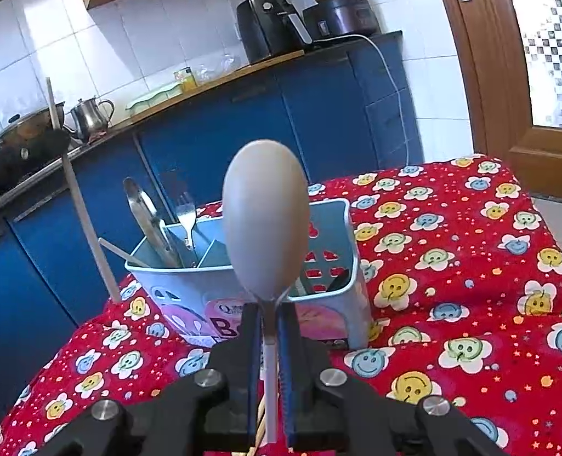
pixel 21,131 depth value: 677 millimetres.
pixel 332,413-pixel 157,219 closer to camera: Pixel 332,413.
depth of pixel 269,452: 194 millimetres.
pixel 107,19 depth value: 1023 millimetres.
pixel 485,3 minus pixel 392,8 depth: -322 millimetres.
